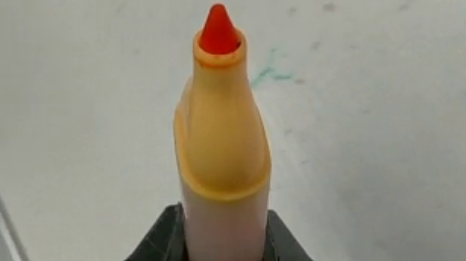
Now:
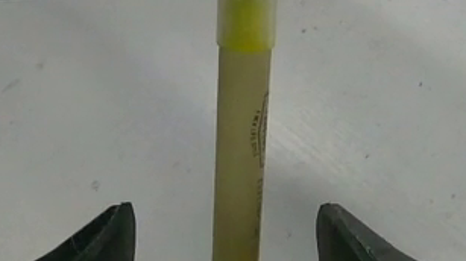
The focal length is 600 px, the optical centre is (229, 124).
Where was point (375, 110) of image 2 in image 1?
out of view
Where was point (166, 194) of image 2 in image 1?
out of view
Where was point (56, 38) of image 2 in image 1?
out of view
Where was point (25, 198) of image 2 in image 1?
out of view
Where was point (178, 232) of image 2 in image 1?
out of view
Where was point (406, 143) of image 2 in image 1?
out of view
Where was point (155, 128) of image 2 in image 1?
out of view
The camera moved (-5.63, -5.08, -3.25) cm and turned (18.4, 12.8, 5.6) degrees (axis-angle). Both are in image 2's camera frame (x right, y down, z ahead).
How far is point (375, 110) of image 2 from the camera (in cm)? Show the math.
Match in image 1: out of view, so can't triangulate
Depth ≈ 30.5 cm
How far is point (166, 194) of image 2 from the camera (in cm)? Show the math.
Match in image 1: out of view, so can't triangulate
Depth ≈ 31.8 cm
